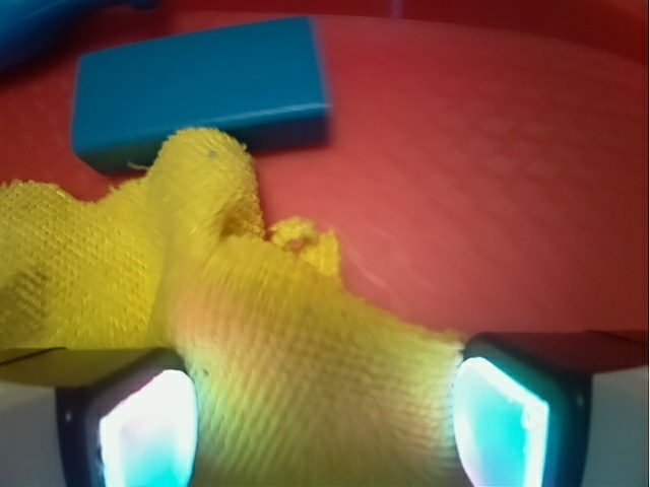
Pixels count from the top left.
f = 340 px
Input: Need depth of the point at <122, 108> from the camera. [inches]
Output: 3.0 inches
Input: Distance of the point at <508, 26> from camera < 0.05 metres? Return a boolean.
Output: False
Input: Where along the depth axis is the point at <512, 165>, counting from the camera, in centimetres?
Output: 8.6 centimetres
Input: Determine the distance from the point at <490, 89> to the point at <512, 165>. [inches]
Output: 0.9 inches
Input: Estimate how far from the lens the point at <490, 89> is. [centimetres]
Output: 9.0 centimetres
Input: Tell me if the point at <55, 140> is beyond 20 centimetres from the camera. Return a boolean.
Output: False
